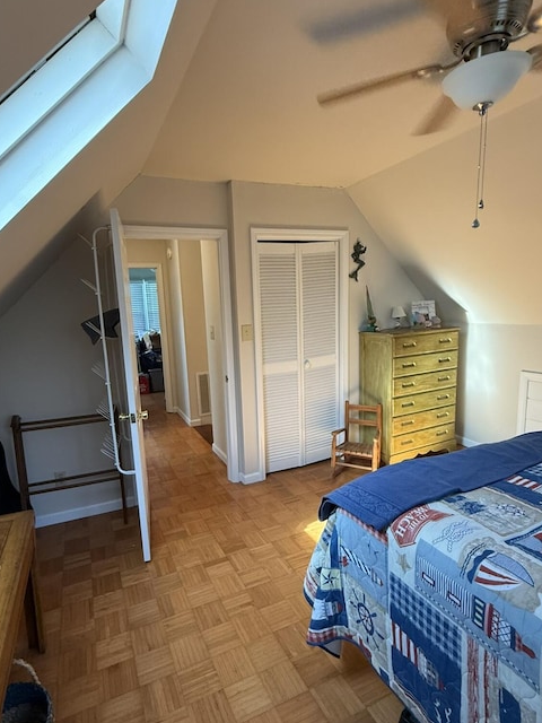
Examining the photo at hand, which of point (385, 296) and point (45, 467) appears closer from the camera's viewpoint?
point (45, 467)

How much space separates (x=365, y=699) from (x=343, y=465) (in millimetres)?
2016

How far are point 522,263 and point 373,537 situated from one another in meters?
2.41

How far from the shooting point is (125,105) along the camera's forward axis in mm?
1219

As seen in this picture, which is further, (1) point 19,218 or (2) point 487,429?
(2) point 487,429

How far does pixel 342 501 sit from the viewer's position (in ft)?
4.80

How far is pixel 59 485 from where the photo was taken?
264 cm

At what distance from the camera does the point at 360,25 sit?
4.48ft

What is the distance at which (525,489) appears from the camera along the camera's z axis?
1.46 meters

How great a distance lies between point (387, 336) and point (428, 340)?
42cm

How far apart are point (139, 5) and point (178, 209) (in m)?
1.68

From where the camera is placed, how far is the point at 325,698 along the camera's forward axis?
1.50m

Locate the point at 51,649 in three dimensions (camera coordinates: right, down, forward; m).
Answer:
(-0.99, 1.28, 1.67)

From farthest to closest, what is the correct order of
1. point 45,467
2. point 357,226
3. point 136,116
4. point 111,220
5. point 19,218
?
point 357,226 > point 45,467 > point 111,220 > point 136,116 > point 19,218

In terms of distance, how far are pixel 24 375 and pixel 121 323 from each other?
0.94m

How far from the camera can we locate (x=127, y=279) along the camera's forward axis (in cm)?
234

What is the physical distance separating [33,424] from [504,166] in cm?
322

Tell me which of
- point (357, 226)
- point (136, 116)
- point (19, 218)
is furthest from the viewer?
point (357, 226)

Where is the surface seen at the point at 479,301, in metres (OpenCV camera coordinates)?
(1.72, -0.50, 3.43)

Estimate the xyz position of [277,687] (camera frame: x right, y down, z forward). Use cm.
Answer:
(2, 129, 153)

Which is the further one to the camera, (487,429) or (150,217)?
(487,429)

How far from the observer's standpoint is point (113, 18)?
123 centimetres

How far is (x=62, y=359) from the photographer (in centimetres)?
257
